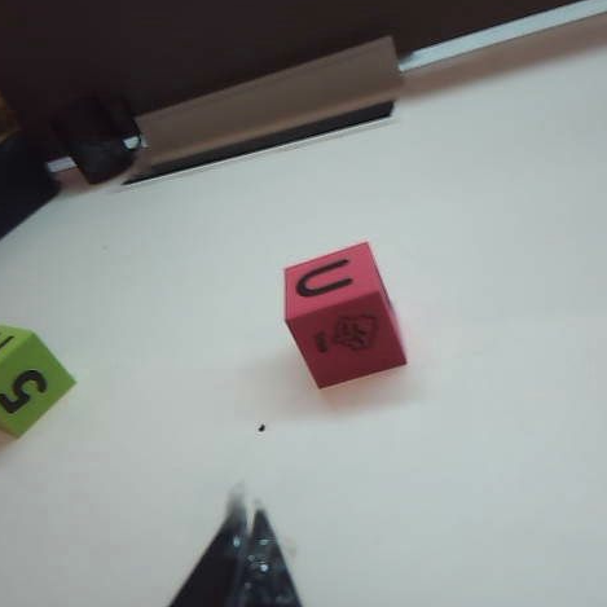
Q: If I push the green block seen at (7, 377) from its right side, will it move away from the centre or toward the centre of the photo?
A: away from the centre
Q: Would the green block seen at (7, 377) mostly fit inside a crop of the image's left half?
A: yes
